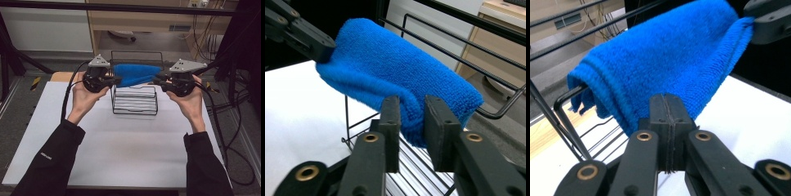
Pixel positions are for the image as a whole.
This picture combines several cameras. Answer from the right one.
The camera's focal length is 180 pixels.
Measured in 3D, the distance from pixel (571, 162) to pixel (737, 139) is 34.4 cm.
The towel @ (664, 69) has a depth from the camera of 14.0 cm.
The depth of pixel (737, 139) is 39.3 cm.
Of pixel (613, 55) and pixel (571, 162), the more distant from the viewpoint is pixel (571, 162).
The distance between the lens and pixel (608, 133) is 37.3 cm.
Of pixel (761, 167) and pixel (531, 42), the one sitting further away is pixel (531, 42).
From the lens, pixel (780, 188) is about 5.2 cm away.
